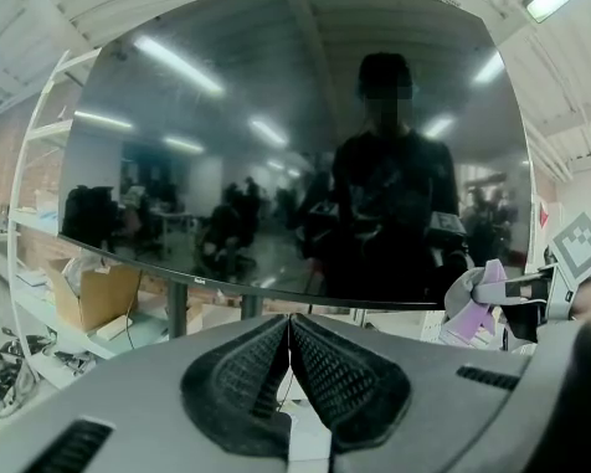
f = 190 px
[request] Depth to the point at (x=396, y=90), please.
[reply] The camera is 228 mm from the point at (x=396, y=90).
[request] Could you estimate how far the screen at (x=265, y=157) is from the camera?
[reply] Roughly 275 mm.
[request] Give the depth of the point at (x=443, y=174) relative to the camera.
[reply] 240 mm from the camera.
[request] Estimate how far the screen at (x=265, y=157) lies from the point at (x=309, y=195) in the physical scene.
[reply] Somewhere around 93 mm.
